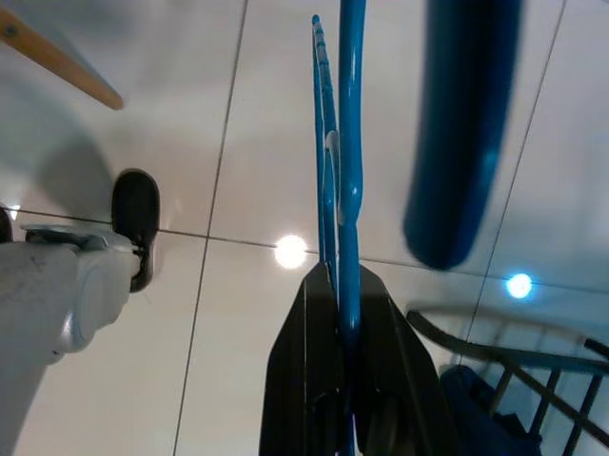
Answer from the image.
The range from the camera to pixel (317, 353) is 6.9 cm.
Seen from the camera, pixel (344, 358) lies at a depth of 7.0 cm.
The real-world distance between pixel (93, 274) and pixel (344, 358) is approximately 31.6 cm.
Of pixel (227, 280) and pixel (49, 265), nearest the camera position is pixel (49, 265).
